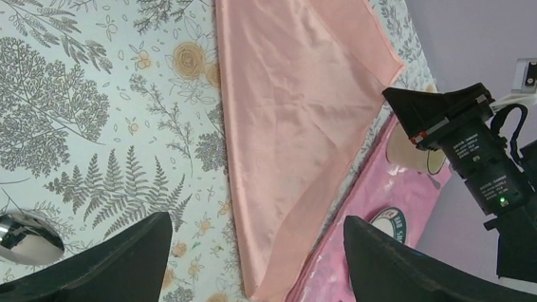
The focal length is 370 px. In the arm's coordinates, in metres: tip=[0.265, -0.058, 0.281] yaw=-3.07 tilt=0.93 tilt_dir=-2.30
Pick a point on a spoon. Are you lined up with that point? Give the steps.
Spoon: pixel (21, 237)
Where the gripper would land if lowered vertically: (55, 136)
Offset right in the picture ≈ -0.045 m
Offset up in the picture ≈ -0.079 m
Picture right, in the arm's axes = (cos(yaw), sin(yaw)) = (cos(-3.07), sin(-3.07)) = (-0.997, -0.072)
Picture up, in the arm's axes = (-sin(yaw), cos(yaw)) = (0.072, -0.997)
Move = offset right · picture right + offset up · picture up = -0.045 · (-0.997, -0.072) + (-0.079) · (0.072, -0.997) = (0.039, 0.082) m
New position = tip + move = (0.265, -0.058) + (0.039, 0.082) = (0.304, 0.024) m
Length of the move = √(0.039² + 0.082²) = 0.091 m
Lined up (within 0.02 m)? 0.091 ≥ 0.02, so no
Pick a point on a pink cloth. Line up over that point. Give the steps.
Pink cloth: pixel (309, 62)
Where the gripper would land if lowered vertically: (55, 136)
Offset right in the picture ≈ 0.333 m
Offset up in the picture ≈ 0.066 m
Picture right, in the arm's axes = (cos(yaw), sin(yaw)) = (cos(-3.07), sin(-3.07)) = (-0.997, -0.072)
Picture up, in the arm's axes = (-sin(yaw), cos(yaw)) = (0.072, -0.997)
Move = offset right · picture right + offset up · picture up = 0.333 · (-0.997, -0.072) + 0.066 · (0.072, -0.997) = (-0.327, -0.090) m
New position = tip + move = (0.265, -0.058) + (-0.327, -0.090) = (-0.062, -0.148) m
Length of the move = √((-0.327)² + (-0.090)²) = 0.339 m
Lined up to begin with (within 0.02 m)? 0.339 ≥ 0.02, so no
